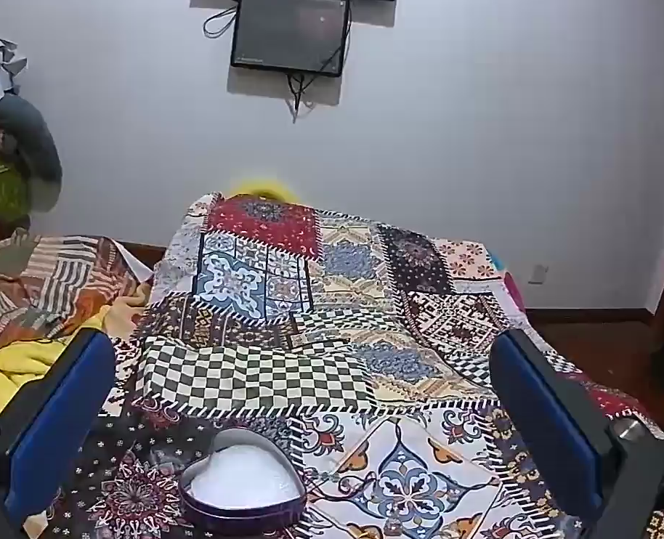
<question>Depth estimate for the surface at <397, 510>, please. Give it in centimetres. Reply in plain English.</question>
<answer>In this image, the depth of the surface at <397, 510> is roughly 35.8 cm.</answer>
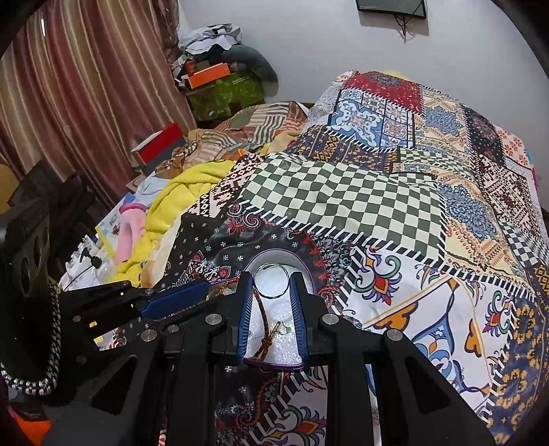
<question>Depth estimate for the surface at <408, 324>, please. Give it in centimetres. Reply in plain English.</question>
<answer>In this image, the depth of the surface at <408, 324> is roughly 13.5 cm.</answer>
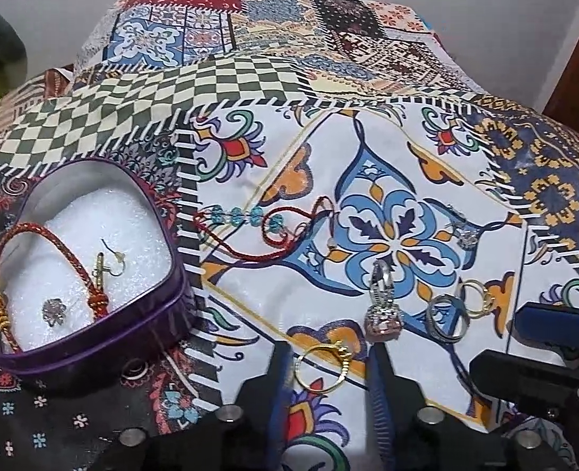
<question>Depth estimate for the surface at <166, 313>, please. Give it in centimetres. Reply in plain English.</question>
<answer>In this image, the depth of the surface at <166, 313> is roughly 10.2 cm.</answer>
